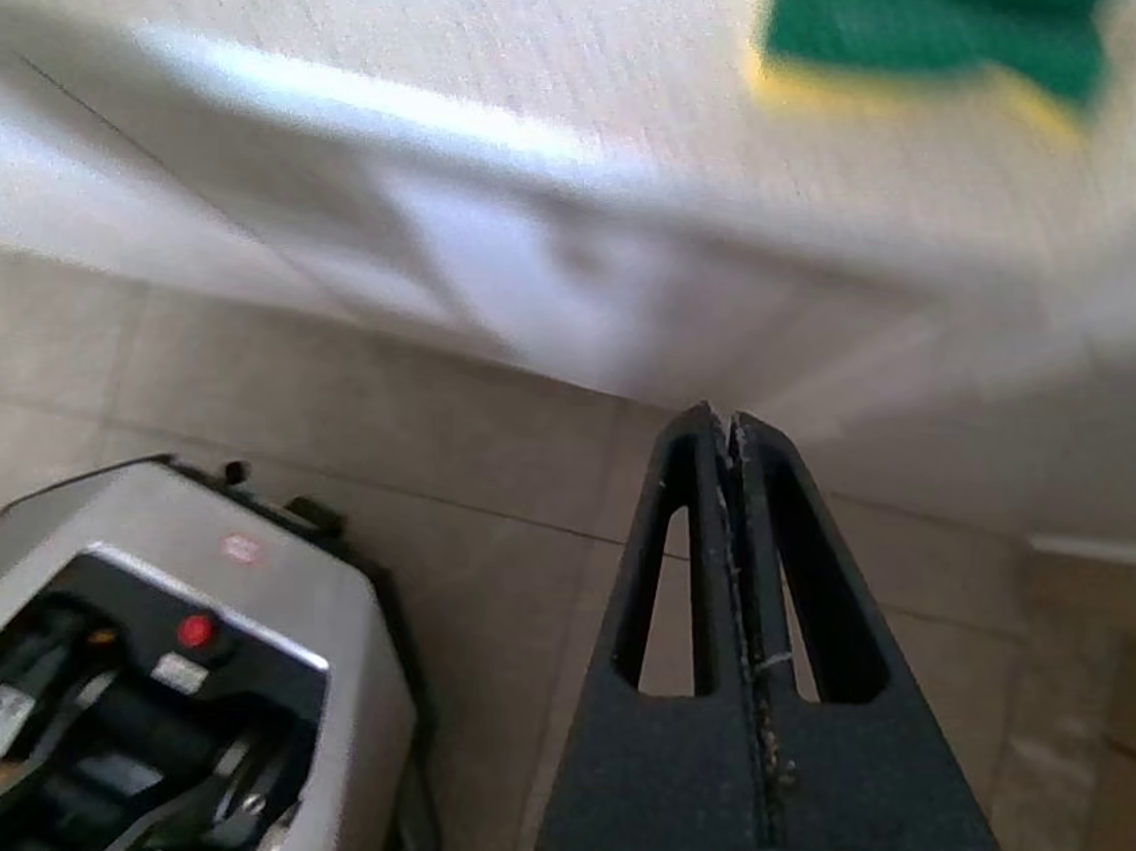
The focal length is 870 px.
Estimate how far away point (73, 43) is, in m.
0.261
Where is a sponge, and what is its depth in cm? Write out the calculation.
Location: (935, 41)
Opposite edges: (750, 62), (1105, 62)
Size in pixels = 1105 - 750 = 355 px
True size: about 10.6 cm
Depth = focal length * true size / size in pixels = 870 * 10.6 / 355 = 26.0 cm
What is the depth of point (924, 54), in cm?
25.6
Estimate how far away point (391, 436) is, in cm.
104.9
